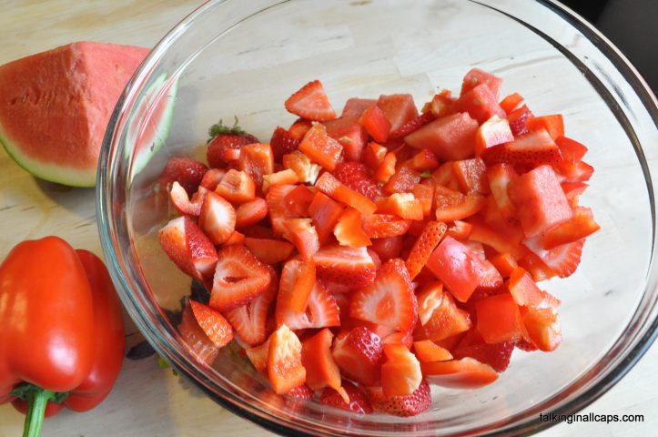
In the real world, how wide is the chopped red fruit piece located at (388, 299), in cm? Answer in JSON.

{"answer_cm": 3.0}

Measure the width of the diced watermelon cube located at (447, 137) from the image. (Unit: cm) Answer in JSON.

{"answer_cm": 2.2}

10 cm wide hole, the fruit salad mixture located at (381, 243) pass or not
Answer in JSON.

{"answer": false}

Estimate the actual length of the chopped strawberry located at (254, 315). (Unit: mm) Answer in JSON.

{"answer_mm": 35}

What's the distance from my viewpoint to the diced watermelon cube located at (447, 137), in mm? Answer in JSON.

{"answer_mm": 467}

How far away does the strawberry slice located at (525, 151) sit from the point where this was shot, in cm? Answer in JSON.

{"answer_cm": 46.0}

